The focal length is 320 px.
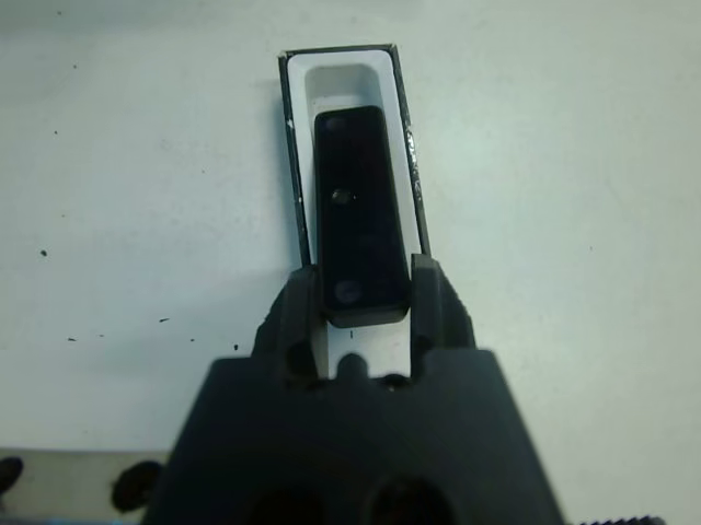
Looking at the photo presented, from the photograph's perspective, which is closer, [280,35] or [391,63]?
[391,63]

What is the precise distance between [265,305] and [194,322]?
2.9 centimetres

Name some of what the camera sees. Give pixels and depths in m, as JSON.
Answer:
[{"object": "box", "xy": [340, 81], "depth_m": 0.140}]

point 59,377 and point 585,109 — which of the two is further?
point 585,109

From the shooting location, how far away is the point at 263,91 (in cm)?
15.1

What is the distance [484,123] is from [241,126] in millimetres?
115

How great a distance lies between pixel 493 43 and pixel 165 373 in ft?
0.716

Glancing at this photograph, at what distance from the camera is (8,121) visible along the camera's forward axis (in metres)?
0.140

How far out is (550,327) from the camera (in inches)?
5.78

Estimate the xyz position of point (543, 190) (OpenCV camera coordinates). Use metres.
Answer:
(0.087, -0.043, 0.155)

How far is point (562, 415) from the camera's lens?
0.467 ft

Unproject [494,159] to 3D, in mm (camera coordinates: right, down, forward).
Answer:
(64, -58, 156)

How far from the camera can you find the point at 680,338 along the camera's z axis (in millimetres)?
151

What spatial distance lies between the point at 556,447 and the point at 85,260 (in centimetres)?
21.6

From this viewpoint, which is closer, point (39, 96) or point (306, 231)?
point (306, 231)

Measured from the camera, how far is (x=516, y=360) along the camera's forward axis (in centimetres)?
14.4

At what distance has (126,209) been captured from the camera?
139 millimetres

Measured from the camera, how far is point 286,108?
0.423 feet
